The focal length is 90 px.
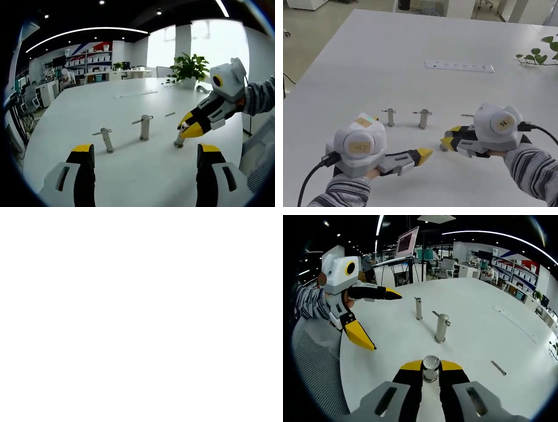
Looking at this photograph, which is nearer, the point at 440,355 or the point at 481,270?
the point at 440,355

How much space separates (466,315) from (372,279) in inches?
139.36

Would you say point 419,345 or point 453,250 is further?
point 453,250

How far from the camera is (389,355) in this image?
0.547 feet

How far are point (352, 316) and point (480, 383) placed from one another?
0.244m

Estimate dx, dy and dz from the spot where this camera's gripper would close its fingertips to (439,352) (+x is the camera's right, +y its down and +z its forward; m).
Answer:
(0.022, 0.004, 0.050)

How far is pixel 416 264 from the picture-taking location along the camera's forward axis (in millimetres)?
1792

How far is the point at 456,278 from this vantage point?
715 millimetres

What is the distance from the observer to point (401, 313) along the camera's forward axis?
283 millimetres

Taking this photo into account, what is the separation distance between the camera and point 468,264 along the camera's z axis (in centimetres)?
354.3

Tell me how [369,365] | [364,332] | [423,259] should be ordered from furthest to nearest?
[423,259] → [369,365] → [364,332]

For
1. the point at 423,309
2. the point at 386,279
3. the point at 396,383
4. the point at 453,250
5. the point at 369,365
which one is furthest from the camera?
the point at 453,250

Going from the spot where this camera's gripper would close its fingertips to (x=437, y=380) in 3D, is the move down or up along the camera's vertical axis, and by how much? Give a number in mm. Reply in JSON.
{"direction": "down", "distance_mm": 40}

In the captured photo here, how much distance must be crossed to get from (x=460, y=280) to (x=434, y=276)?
1984 mm

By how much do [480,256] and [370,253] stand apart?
169.79 inches

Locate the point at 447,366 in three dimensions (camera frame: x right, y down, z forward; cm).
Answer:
(2.4, 5.3, 9.3)

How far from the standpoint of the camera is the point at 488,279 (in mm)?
2906

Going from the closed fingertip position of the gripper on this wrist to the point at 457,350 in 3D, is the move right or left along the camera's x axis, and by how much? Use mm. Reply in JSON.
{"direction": "right", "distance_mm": 62}

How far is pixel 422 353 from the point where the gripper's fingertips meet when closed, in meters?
0.050

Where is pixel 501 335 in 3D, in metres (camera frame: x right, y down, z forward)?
(0.232, 0.046, 0.205)

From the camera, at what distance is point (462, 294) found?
1.387 feet

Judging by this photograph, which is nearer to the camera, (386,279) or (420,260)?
(420,260)

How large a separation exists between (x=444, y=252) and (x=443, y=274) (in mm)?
3982

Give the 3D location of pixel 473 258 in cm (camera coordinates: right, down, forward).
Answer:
(226.6, -294.2, 313.6)

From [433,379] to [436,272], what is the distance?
113.24 inches

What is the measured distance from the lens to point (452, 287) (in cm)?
49.2

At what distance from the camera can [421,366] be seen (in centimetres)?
9.5
